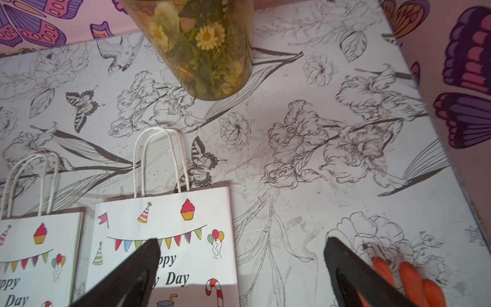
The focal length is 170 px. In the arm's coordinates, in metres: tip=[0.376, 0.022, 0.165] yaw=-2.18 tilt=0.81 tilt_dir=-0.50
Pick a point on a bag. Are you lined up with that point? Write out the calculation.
Bag: pixel (188, 219)
Spot straight below the gripper: (254, 229)
Gap right in the image ≈ -0.097 m
Gap up in the image ≈ 0.012 m
Image right, in the arm's axes = (cos(yaw), sin(yaw)) = (cos(-2.18), sin(-2.18)) = (-0.572, -0.820)
Image up, in the arm's axes = (-sin(yaw), cos(yaw)) = (0.820, -0.572)
Move = gap right × image right + gap up × image up = -0.097 × (-0.572, -0.820) + 0.012 × (0.820, -0.572) = (0.065, 0.073) m
New position = tip + move = (0.376, 0.022) + (0.065, 0.073) = (0.441, 0.095) m
Distance to move = √(0.065² + 0.073²) = 0.098 m
Lined up (within 0.02 m)? 0.098 ≥ 0.02, so no
